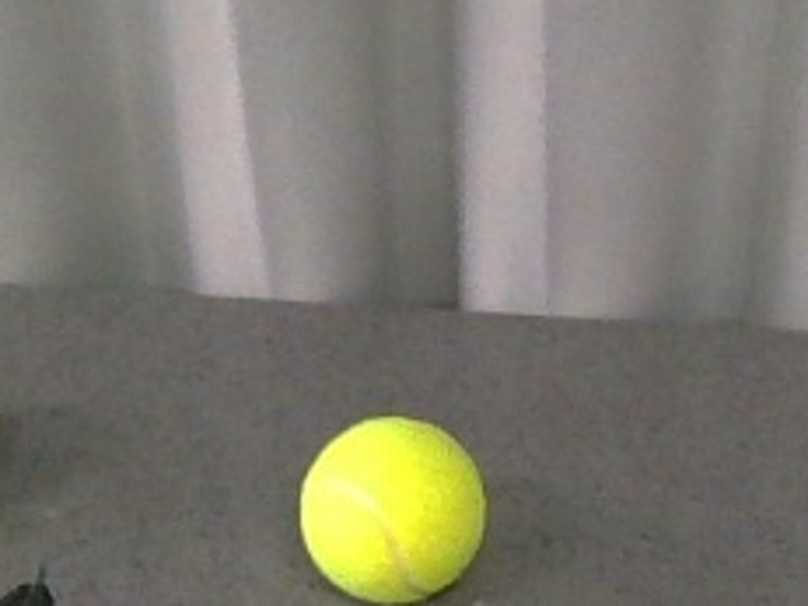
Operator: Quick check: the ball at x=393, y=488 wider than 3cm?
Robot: yes
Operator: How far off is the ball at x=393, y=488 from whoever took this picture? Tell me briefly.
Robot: Roughly 49.6cm from the viewpoint.
